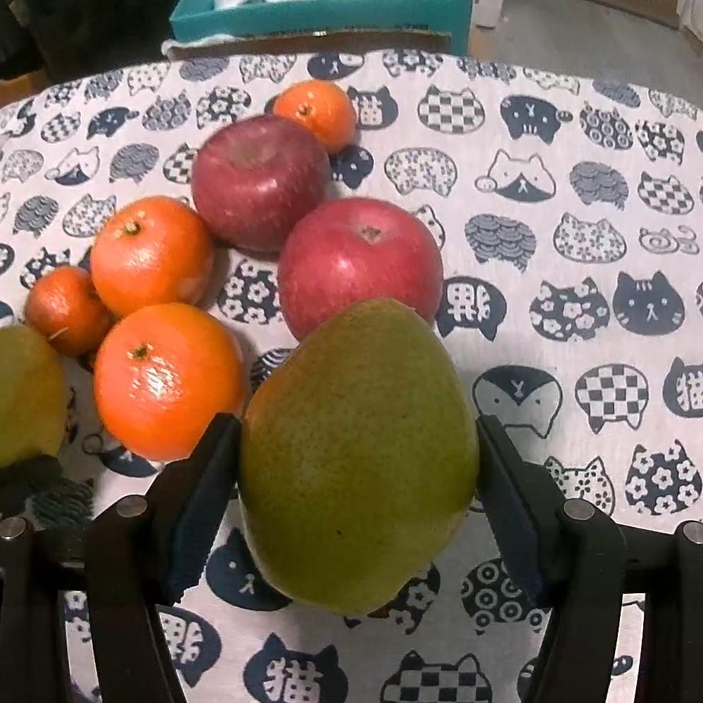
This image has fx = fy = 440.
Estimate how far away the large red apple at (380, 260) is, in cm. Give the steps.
Actual size ~ 6.4 cm
Opposite edges: (278, 274), (440, 253)
Size in pixels = sqrt((440 - 278)**2 + (274 - 253)**2) = 163 px
Distance from the camera = focal length * actual size / size in pixels = 440 * 6.4 / 163 = 17.3 cm
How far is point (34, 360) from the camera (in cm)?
14.1
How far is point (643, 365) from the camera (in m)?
0.18
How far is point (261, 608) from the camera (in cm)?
14.0
